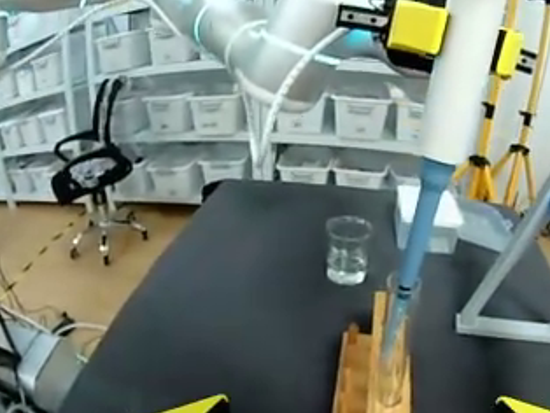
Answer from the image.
Measured from the camera, the point at (286, 126) is 1.994 m away.
Between the point at (219, 349) and the point at (401, 196), the one more in the foreground is the point at (219, 349).
Between the point at (438, 121) and the point at (487, 378), the more distant from the lens is the point at (487, 378).
As for the point at (267, 76) and the point at (302, 214), the farther away is the point at (302, 214).
The distance from the point at (401, 196) to the point at (487, 378) is 0.361 m.
The straight-line distance between the point at (438, 121) and the point at (302, 214) is 0.574 m.
